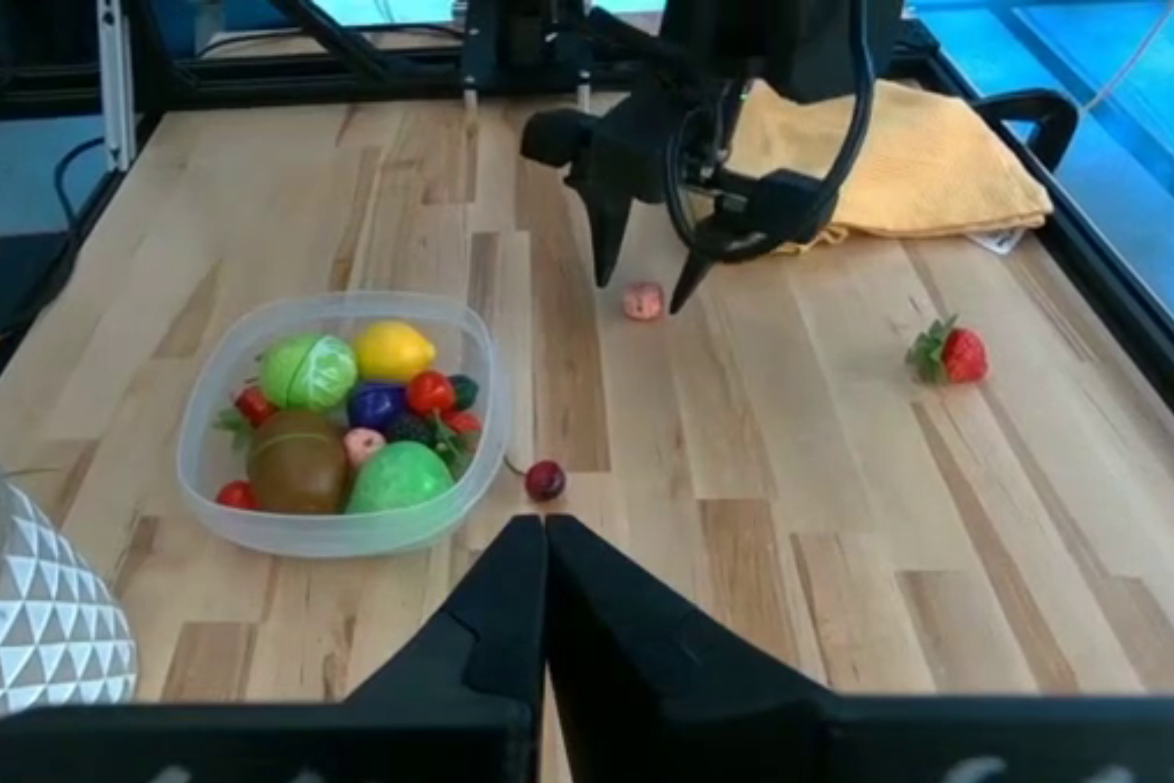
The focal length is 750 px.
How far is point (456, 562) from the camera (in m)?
0.383
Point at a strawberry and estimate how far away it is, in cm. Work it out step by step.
Location: (944, 356)
Edge pixels: (947, 319), (947, 382)
Apparent size = 382 - 319 = 63 px
Physical size ~ 3.7 cm
Distance from the camera = focal length * physical size / apparent size = 750 * 3.7 / 63 = 44.0 cm
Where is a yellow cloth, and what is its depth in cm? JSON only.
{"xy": [939, 183], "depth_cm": 53.6}
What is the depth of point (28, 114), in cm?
73.9
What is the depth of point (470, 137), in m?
0.663
